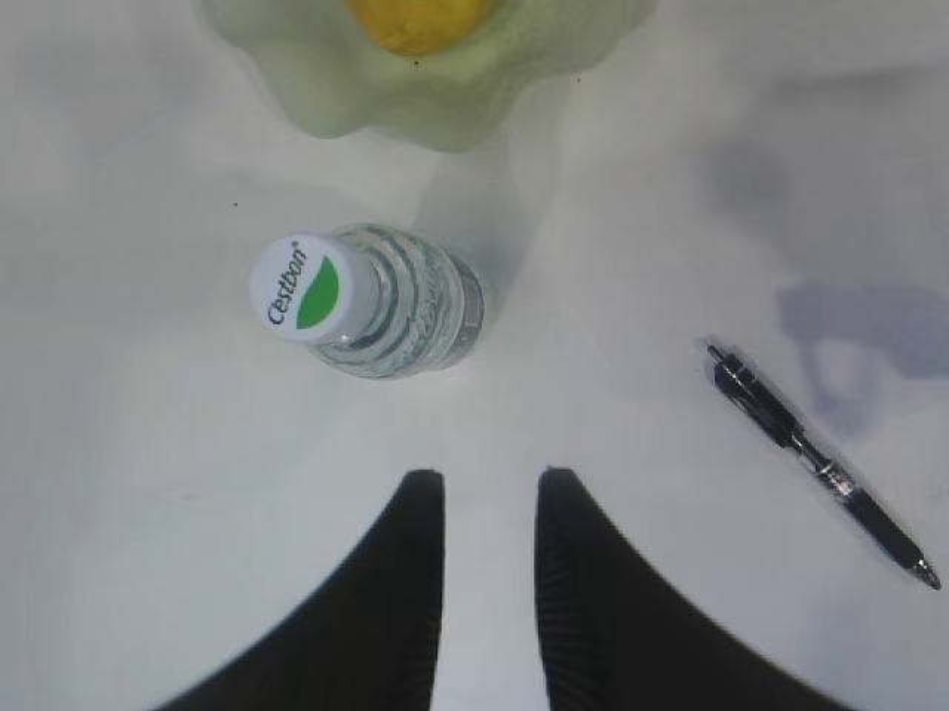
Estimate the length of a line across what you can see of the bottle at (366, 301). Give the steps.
Physical size: about 5.4 cm
Opposite edges: (336, 366), (399, 230)
Size in the image = sqrt((399 - 336)^2 + (366 - 230)^2) = 150 px
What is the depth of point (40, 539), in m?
0.422
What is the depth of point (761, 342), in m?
0.353
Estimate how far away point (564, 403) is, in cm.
36.9
